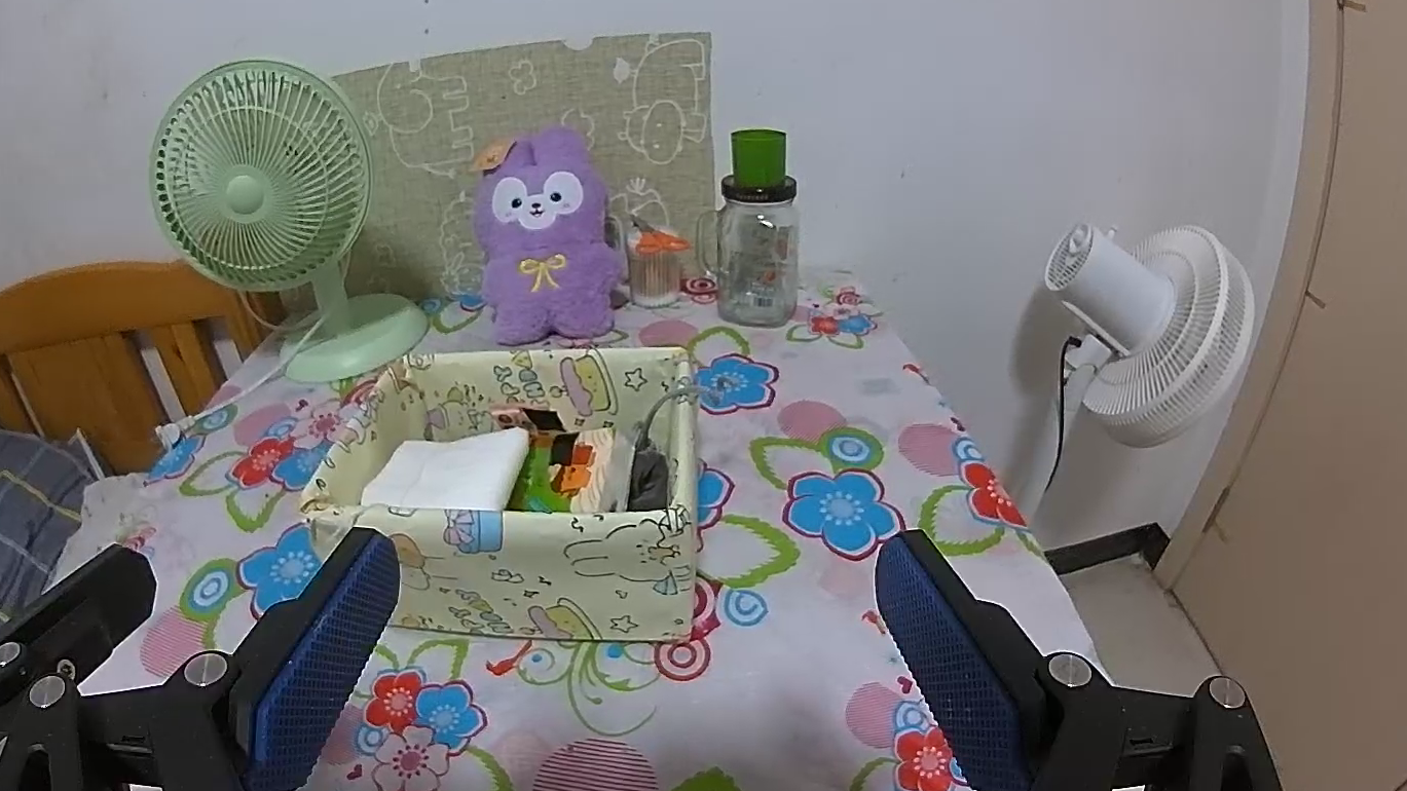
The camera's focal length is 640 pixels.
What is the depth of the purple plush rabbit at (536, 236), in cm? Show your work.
Physical span ≈ 12.7 cm
Opposite edges: (479, 243), (606, 229)
Span in the image = √((606 - 479)² + (243 - 229)²) = 128 px
Depth = focal length · physical span / span in the image = 640 · 12.7 / 128 = 63.5 cm
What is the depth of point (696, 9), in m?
0.589
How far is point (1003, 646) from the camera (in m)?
0.071
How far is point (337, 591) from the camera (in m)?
0.088
